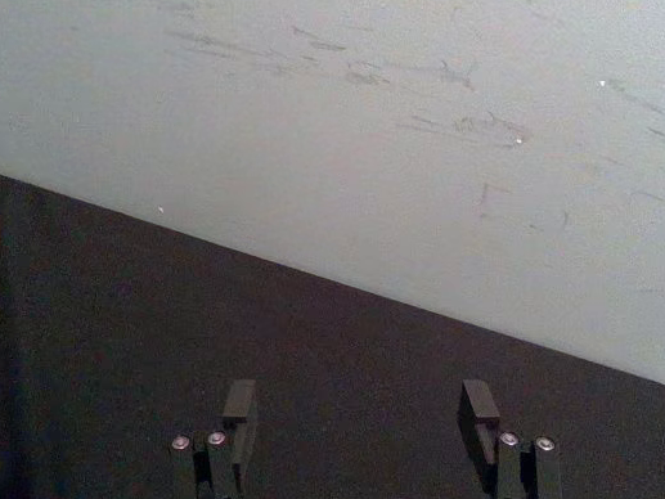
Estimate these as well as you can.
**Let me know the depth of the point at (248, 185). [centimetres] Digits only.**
41.2

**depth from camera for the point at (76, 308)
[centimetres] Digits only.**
33.0

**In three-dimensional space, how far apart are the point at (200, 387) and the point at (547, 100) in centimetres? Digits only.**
29.2

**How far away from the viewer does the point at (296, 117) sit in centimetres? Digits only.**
38.0

